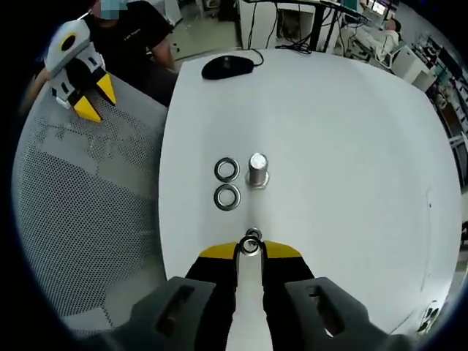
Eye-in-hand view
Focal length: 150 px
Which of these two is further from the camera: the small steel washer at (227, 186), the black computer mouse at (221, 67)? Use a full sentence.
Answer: Depth comparison of the small steel washer at (227, 186) and the black computer mouse at (221, 67): the farther is the black computer mouse.
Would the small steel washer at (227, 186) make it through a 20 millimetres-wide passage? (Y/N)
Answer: N
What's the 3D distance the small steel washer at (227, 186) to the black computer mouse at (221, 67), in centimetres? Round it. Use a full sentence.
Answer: A straight line from the small steel washer at (227, 186) to the black computer mouse at (221, 67) would be 24 centimetres long.
